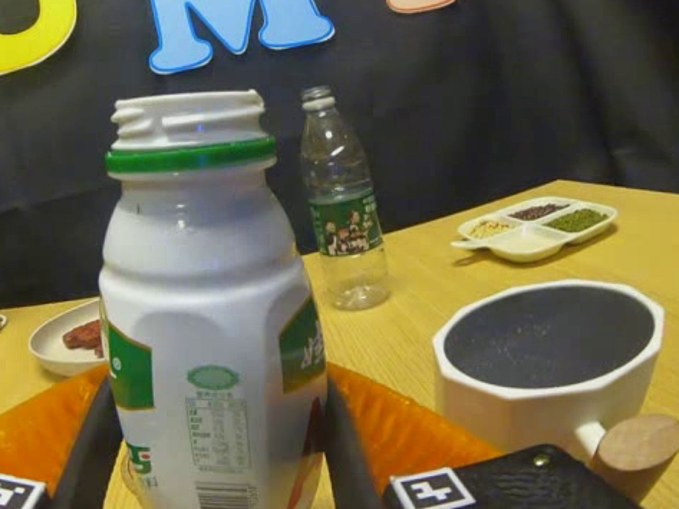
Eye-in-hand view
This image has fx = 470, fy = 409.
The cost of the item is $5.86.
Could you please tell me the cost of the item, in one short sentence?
The item costs $5.86.
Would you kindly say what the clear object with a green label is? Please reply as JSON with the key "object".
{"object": "plastic bottle"}
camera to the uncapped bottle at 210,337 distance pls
roughly 91 millimetres
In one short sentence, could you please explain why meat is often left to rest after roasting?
Resting helps the meat keep its juices when it is cut.
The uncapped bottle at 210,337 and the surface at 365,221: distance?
roughly 327 millimetres
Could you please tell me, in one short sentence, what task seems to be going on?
A gripper seems to be grasping or moving a container at a table.
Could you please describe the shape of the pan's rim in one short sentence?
The rim is a faceted, many-sided shape with angled corners.
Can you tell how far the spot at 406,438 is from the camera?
roughly 103 millimetres
